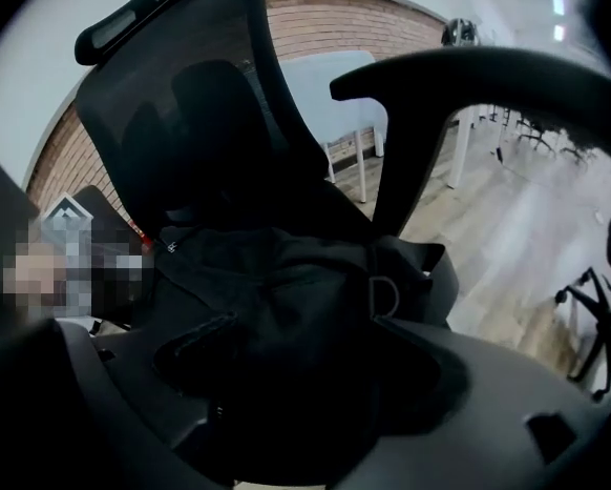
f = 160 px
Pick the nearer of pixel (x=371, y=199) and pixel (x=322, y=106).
pixel (x=322, y=106)
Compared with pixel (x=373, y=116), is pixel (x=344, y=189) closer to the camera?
No
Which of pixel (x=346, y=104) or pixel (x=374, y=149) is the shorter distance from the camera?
pixel (x=346, y=104)
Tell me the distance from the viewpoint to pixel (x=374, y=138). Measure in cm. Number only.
116.6
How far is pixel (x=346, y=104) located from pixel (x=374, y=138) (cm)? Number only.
98.1
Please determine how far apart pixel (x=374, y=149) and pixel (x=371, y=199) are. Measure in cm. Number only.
67.2
